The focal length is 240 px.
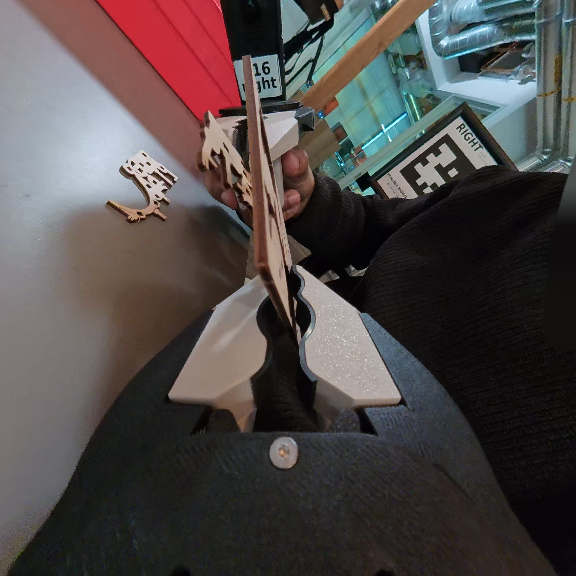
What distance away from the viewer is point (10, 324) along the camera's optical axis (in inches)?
3.62

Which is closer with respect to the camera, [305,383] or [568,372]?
[305,383]

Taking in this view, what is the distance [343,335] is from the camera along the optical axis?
0.08 m

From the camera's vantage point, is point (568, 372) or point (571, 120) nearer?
point (568, 372)

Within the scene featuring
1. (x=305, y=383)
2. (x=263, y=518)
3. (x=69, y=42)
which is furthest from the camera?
(x=69, y=42)

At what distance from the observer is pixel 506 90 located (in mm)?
2517

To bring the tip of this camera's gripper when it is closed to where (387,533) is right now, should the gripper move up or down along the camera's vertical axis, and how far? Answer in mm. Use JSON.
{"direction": "down", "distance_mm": 55}

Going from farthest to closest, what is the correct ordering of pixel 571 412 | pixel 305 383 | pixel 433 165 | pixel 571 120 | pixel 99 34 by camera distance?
pixel 571 120, pixel 433 165, pixel 99 34, pixel 571 412, pixel 305 383

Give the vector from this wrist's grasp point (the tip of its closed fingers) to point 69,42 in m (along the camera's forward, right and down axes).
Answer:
(0.046, -0.180, -0.187)

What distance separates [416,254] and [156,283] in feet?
0.90

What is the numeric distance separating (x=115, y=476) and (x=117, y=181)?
0.18 meters

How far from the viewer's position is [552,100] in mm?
2023

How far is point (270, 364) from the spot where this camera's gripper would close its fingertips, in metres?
0.09

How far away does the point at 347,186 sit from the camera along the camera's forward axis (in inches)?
152.61

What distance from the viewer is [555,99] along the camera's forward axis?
2007 millimetres

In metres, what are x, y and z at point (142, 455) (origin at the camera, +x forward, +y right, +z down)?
(0.053, -0.032, 0.037)

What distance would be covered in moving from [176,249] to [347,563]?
7.33 inches

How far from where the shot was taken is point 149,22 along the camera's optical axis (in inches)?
10.66

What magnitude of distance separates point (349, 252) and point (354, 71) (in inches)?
108.27

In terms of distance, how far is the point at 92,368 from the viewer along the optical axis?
4.16 inches

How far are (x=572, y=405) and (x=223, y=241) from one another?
0.31 meters

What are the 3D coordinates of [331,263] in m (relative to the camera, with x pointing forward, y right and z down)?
(0.425, 0.077, -0.043)

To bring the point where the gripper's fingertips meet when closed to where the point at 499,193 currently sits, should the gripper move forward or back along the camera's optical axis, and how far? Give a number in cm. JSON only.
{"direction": "forward", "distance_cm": 11.8}

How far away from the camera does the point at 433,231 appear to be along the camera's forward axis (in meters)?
0.29

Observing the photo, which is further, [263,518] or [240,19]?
[240,19]

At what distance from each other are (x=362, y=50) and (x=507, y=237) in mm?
2832

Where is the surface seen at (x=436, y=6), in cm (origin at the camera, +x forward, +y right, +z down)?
(271.4, 167.3, -316.5)
